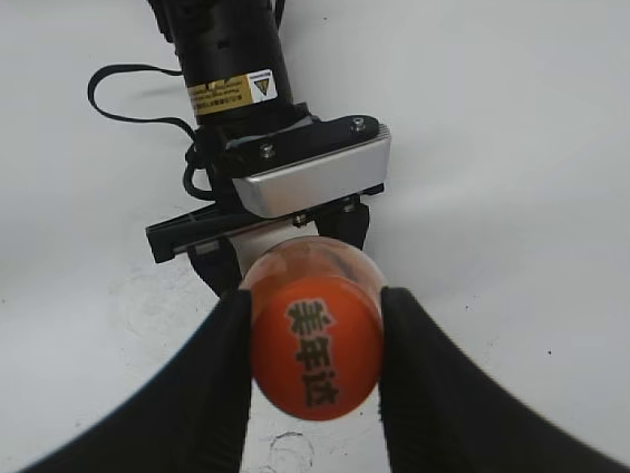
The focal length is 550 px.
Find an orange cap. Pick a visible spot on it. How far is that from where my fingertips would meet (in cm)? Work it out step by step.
Where the fingertips would meet: pixel (318, 334), depth: about 12.1 cm
Orange cap: pixel (317, 335), depth: about 11.0 cm
Ahead = object depth - fingertip depth = 11.0 - 12.1 = -1.1 cm
Right of the fingertips: about 0.0 cm
Down from the fingertips: about -0.2 cm
Total distance = sqrt(ahead^2 + right^2 + down^2) = sqrt((-1.1)^2 + 0.0^2 + (-0.2)^2) = 1.1 cm
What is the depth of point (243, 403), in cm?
10.3
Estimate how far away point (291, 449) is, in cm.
36.9
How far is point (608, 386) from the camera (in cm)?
39.0
